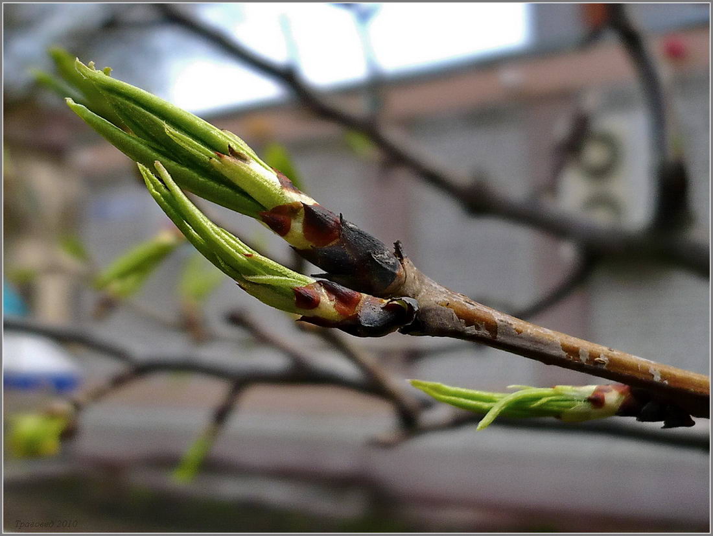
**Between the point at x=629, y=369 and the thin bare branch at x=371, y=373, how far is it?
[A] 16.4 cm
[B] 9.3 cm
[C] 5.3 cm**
B

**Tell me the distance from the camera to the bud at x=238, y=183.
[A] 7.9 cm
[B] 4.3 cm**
A

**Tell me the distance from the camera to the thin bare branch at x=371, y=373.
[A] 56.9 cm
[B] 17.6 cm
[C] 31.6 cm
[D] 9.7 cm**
B

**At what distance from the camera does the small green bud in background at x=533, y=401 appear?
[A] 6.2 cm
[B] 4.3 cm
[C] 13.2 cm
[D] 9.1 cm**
D

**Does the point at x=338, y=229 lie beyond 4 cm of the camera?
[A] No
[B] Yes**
B

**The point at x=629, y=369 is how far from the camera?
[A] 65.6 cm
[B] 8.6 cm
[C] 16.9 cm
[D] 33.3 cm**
B

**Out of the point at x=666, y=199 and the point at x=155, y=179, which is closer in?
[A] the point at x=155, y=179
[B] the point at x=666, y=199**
A

